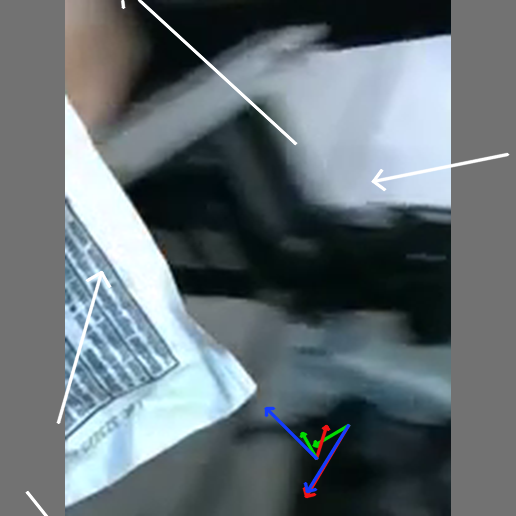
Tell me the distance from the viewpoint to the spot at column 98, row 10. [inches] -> Approximately 21.2 inches.
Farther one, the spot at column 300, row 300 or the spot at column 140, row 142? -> The spot at column 300, row 300, I'd say.
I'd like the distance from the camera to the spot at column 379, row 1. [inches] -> It's about 20.8 inches away.
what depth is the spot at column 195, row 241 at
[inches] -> 28.9 inches or so.
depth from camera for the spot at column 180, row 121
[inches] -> Somewhere near 20.4 inches.
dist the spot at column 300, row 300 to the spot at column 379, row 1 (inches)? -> Best guess: 11.5 inches.
